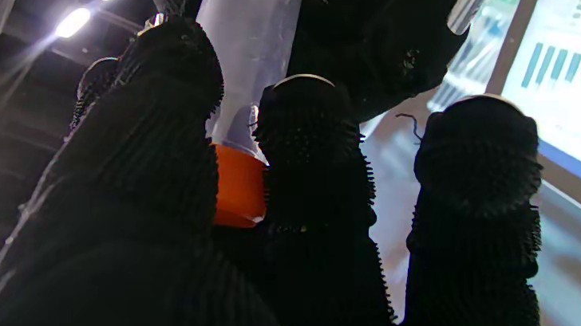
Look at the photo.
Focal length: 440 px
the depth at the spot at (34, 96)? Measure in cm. 436.2
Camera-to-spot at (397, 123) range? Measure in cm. 98.7
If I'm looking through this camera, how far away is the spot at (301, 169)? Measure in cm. 12.6
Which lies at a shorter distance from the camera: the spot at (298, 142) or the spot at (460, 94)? spot at (298, 142)
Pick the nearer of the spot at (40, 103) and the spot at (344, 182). spot at (344, 182)
